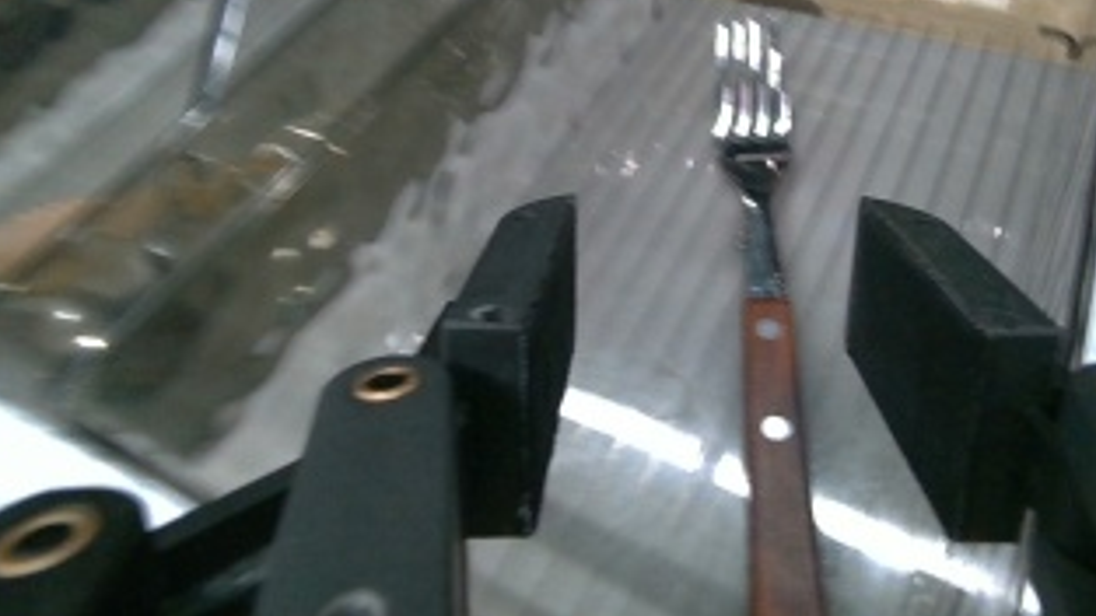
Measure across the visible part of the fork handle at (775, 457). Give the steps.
Physical size ≈ 1.3 cm
Endpoints: (746, 459), (802, 457)
Size in pixels = sqrt((802 - 746)^2 + (459 - 457)^2) = 56 px
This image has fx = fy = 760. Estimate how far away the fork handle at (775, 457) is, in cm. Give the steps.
Depth = focal length * physical size / size in pixels = 760 * 1.3 / 56 = 17.6 cm
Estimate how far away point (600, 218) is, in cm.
24.1
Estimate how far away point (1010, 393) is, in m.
0.068
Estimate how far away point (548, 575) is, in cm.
17.7
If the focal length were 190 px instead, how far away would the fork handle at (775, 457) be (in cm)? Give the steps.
Depth = focal length * physical size / size in pixels = 190 * 1.3 / 56 = 4.4 cm
